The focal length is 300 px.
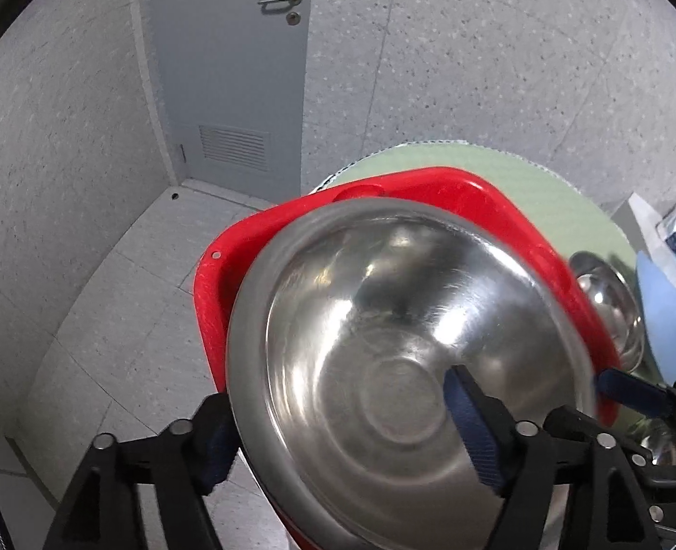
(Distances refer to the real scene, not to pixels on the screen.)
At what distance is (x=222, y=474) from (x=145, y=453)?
0.026 meters

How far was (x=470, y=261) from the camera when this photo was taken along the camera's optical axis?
0.566 ft

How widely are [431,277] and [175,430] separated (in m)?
0.156

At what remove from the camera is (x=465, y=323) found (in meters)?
0.179

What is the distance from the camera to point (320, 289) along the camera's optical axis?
156 millimetres

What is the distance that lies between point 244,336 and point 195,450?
1.75 inches

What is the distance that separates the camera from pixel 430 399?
0.159m

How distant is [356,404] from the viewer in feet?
0.501

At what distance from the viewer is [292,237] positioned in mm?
136

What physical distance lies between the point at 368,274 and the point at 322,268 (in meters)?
0.031

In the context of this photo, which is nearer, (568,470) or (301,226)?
(568,470)

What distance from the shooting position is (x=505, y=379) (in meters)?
0.161

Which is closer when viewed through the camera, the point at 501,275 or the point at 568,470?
the point at 568,470

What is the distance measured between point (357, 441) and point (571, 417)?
106 mm

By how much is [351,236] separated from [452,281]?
0.233 feet

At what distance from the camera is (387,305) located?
179mm

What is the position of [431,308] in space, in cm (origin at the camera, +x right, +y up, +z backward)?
(5.8, -2.1, -18.1)

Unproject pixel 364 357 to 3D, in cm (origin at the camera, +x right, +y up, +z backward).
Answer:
(1.5, -4.7, -16.9)

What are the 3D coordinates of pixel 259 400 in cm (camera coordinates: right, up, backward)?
(-2.6, -4.0, -8.9)

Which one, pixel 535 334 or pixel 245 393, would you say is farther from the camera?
pixel 535 334

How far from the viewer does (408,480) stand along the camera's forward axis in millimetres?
130
